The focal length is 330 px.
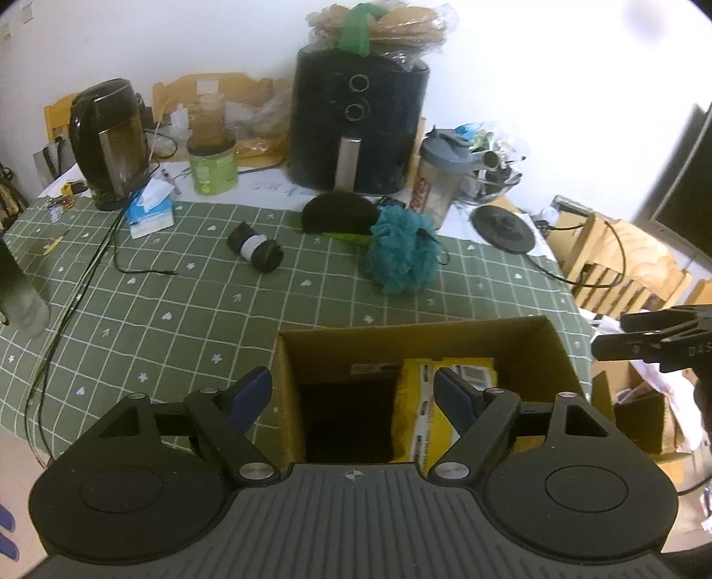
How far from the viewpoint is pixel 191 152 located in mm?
501

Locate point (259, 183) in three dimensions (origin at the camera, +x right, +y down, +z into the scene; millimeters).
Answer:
(-189, -227, 624)

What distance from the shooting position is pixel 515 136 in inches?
25.72

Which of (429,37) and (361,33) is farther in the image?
(429,37)

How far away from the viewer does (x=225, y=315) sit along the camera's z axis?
1.390 feet

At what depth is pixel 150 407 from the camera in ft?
0.253

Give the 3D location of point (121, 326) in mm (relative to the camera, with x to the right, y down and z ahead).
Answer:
(-327, 44, 384)

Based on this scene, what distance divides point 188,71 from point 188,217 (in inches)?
22.86

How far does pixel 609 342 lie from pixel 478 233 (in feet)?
1.566

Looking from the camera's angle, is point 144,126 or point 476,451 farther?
point 144,126

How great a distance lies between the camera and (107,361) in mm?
348

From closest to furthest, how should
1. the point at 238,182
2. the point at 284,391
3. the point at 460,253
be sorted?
1. the point at 284,391
2. the point at 460,253
3. the point at 238,182

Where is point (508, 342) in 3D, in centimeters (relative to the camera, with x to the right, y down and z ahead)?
(15.4, 4.6, 30.2)

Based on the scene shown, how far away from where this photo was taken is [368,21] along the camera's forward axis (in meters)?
0.336

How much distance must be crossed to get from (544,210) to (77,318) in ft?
3.672

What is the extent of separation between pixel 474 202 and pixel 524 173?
38.2 centimetres

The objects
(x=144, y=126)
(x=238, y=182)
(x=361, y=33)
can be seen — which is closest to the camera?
(x=361, y=33)

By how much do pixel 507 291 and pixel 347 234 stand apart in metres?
0.288

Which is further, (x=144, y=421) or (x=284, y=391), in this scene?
(x=284, y=391)

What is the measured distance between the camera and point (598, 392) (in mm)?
481

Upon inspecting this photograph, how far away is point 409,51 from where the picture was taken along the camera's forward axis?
0.398 meters

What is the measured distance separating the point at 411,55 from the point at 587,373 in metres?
0.582

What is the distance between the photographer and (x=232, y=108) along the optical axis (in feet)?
2.140
